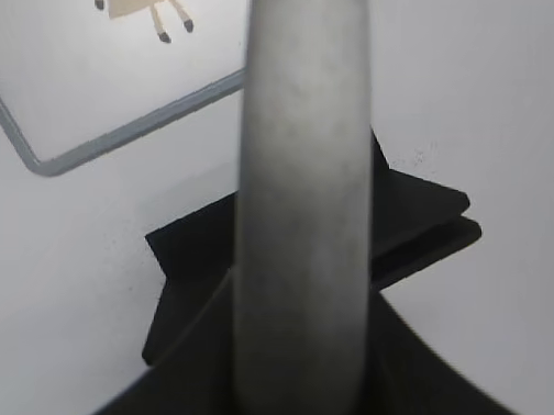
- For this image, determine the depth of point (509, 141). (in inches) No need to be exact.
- about 14 inches
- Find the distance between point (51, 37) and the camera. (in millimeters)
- about 308 millimeters
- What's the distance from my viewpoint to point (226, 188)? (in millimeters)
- about 336 millimeters
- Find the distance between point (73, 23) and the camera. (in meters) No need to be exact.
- about 0.31 meters
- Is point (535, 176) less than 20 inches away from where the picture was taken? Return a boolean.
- true
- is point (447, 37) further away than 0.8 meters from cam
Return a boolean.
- false
